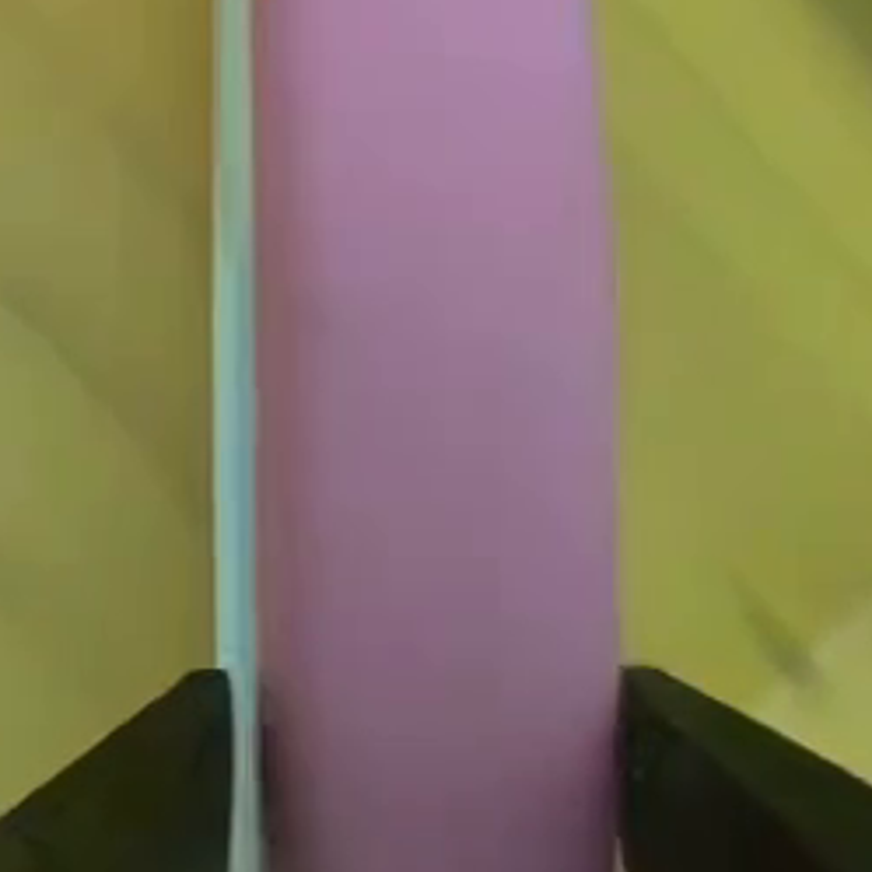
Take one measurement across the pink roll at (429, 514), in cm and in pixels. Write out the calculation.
Physical span: about 2.9 cm
Edge pixels: (264, 516), (614, 512)
Apparent span = sqrt((614 - 264)^2 + (516 - 512)^2) = 350 px
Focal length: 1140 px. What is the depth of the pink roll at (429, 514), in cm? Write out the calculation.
Depth = focal length * physical span / apparent span = 1140 * 2.9 / 350 = 9.4 cm
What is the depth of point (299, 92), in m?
0.10
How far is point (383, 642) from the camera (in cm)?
9.3
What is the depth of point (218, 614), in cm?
16.2
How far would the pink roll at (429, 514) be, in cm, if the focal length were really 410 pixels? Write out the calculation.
Depth = focal length * physical span / apparent span = 410 * 2.9 / 350 = 3.4 cm
